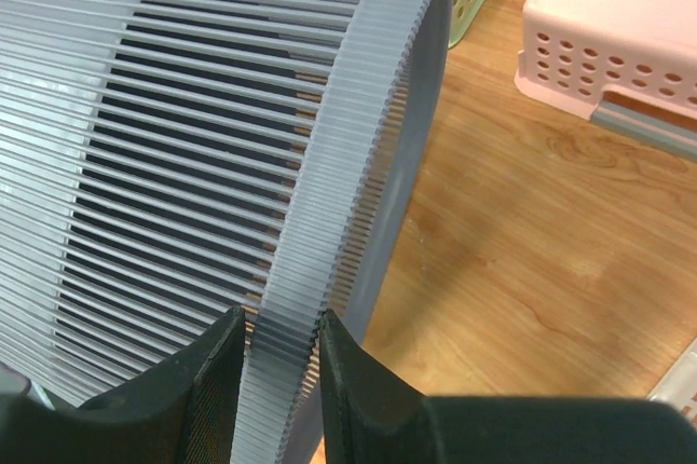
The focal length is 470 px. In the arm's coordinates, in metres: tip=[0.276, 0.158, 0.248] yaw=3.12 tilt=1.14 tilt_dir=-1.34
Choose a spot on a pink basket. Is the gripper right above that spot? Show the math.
Pink basket: pixel (644, 65)
Going straight down, the gripper lands at: (280, 317)
Error right in the picture ≈ 0.134 m
Error up in the picture ≈ 0.143 m
Picture right, in the arm's axes = (cos(yaw), sin(yaw)) = (cos(3.12), sin(3.12)) = (-1.000, 0.022)
Picture up, in the arm's axes = (-sin(yaw), cos(yaw)) = (-0.022, -1.000)
Move = error right × picture right + error up × picture up = 0.134 × (-1.000, 0.022) + 0.143 × (-0.022, -1.000) = (-0.137, -0.140) m
Target = tip + move = (0.276, 0.158) + (-0.137, -0.140) = (0.139, 0.018) m
Length of the move = √((-0.137)² + (-0.140)²) = 0.196 m
Lined up (within 0.02 m)? 0.196 ≥ 0.02, so no
